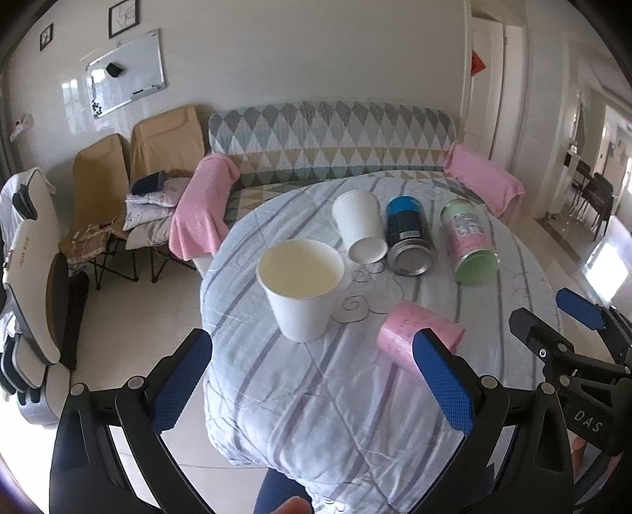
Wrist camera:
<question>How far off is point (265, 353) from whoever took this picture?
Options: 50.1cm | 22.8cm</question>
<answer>22.8cm</answer>
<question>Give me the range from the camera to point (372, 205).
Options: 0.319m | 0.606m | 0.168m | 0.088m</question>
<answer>0.319m</answer>
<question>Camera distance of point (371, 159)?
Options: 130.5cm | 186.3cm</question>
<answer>130.5cm</answer>
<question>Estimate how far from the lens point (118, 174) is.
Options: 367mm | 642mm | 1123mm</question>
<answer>1123mm</answer>
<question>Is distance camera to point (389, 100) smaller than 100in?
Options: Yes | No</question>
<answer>Yes</answer>
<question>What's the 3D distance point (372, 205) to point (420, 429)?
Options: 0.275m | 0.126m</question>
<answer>0.275m</answer>
